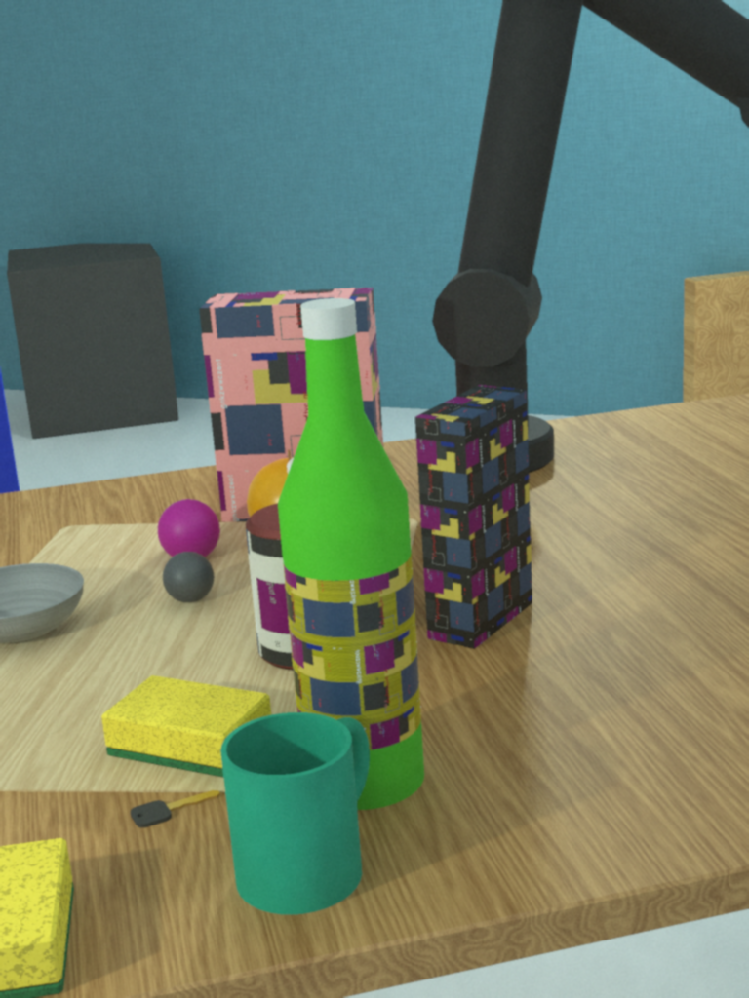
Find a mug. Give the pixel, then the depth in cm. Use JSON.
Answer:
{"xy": [297, 812], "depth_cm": 71.4}

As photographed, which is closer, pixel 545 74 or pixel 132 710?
pixel 132 710

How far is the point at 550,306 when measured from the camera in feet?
13.06

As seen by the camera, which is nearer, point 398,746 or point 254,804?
point 254,804

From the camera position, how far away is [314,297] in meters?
1.27

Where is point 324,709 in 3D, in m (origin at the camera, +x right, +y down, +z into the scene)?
(-0.030, 0.124, 0.808)

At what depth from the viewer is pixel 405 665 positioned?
81.0 centimetres

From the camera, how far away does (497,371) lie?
138.9cm

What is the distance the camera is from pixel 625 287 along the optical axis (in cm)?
387.9

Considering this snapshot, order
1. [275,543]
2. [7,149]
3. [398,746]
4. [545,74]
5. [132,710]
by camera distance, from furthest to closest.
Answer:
[7,149]
[545,74]
[275,543]
[132,710]
[398,746]

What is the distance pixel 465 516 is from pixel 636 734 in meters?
0.20

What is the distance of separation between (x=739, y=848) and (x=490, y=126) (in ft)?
2.59

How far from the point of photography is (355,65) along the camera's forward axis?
396.6 cm

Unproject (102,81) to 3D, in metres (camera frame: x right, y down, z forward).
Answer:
(-0.852, -1.311, 4.296)

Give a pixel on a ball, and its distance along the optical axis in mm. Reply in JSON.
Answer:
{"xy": [188, 577], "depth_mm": 1118}

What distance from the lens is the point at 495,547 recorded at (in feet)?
3.39

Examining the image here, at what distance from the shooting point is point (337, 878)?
29.02 inches

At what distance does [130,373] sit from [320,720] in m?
3.56

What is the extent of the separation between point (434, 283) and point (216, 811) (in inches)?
132.87
